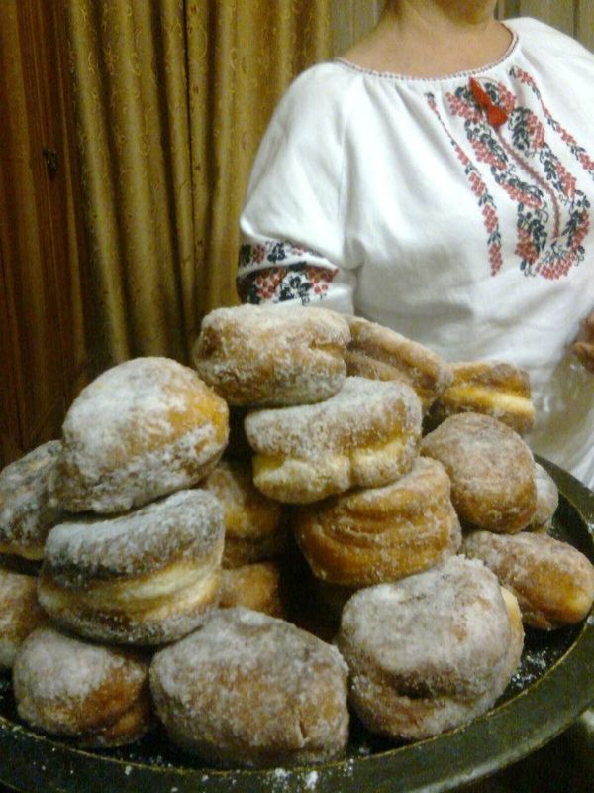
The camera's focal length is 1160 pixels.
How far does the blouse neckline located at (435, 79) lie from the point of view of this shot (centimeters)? 139.2 centimeters
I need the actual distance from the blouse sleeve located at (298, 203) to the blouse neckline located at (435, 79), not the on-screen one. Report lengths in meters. 0.228 meters
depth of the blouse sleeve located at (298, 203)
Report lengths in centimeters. 135.4 centimeters
